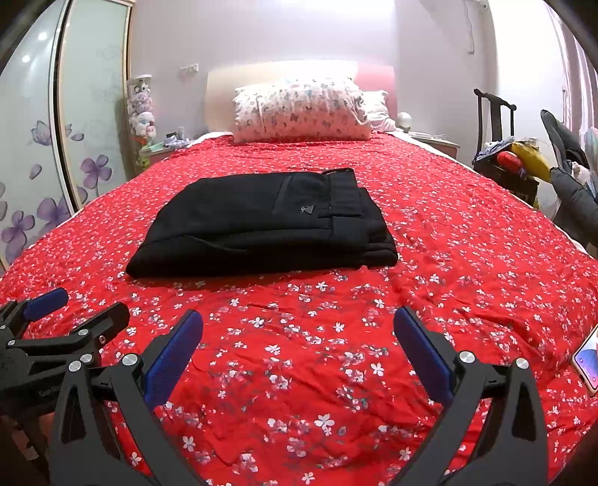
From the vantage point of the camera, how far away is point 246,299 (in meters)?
0.21

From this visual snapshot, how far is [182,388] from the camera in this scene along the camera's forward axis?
111 mm

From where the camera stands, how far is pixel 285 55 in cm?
136.1

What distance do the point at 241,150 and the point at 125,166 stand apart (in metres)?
1.56

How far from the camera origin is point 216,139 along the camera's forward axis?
129.8 cm

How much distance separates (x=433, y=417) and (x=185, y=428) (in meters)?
0.15

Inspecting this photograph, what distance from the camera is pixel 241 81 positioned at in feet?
4.61

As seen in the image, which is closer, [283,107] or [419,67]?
[283,107]

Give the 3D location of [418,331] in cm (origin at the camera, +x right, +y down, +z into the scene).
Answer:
(5.1, 3.7, 8.5)

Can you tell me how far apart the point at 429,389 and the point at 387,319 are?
0.11 m

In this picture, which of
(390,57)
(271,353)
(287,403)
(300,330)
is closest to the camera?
(287,403)

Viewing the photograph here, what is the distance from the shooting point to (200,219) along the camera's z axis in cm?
28.2

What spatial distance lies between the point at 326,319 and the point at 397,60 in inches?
81.81

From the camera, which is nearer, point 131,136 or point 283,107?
point 283,107

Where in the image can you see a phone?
(589, 361)

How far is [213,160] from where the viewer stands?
809mm

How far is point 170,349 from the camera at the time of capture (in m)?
0.08

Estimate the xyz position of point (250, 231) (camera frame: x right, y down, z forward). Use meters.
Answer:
(-0.052, -0.014, 0.249)
